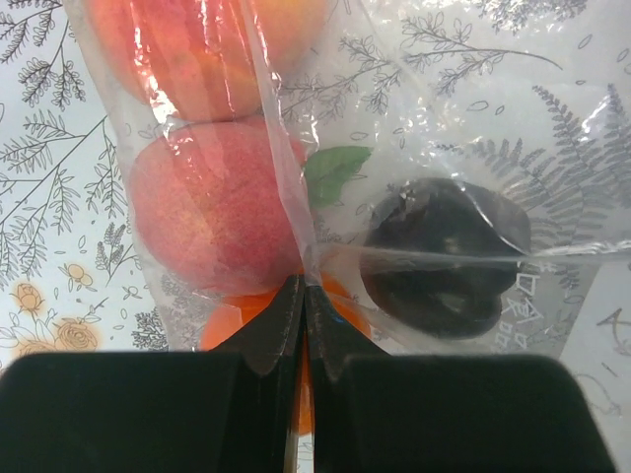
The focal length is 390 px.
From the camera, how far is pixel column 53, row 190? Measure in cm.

20.9 cm

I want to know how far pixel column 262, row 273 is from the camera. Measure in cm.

16.0 cm

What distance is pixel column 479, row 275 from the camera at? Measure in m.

0.193 m

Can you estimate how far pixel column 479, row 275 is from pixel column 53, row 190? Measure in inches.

9.1 in

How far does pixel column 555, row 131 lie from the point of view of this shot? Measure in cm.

16.2 cm

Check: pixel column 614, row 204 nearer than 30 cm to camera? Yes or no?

yes

